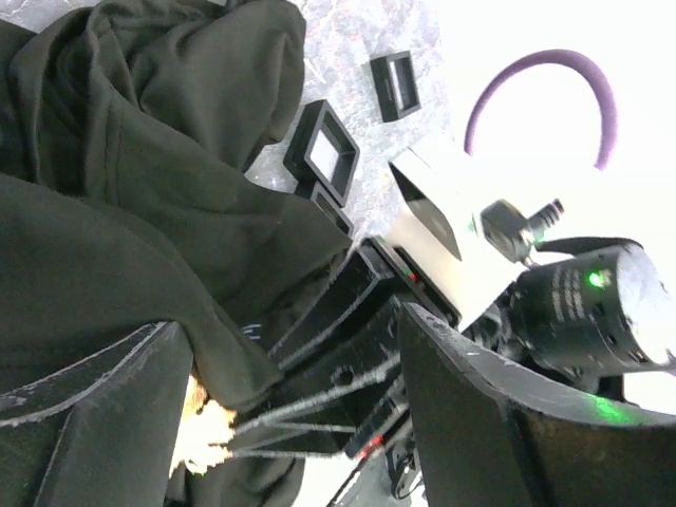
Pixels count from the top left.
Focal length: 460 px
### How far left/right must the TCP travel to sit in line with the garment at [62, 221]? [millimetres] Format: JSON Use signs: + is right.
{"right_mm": -74}

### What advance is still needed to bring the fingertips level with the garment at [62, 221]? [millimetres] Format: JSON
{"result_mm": 21}

